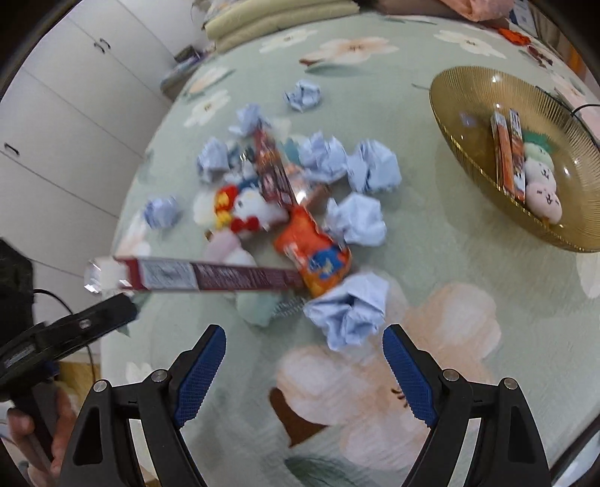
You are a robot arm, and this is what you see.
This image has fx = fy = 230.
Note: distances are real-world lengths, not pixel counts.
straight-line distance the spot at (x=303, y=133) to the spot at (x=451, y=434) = 33 centimetres
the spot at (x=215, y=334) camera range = 10 centimetres
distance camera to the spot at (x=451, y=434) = 4 centimetres
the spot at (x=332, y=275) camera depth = 20 centimetres
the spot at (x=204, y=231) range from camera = 29 centimetres
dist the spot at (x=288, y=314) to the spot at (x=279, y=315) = 1 centimetre
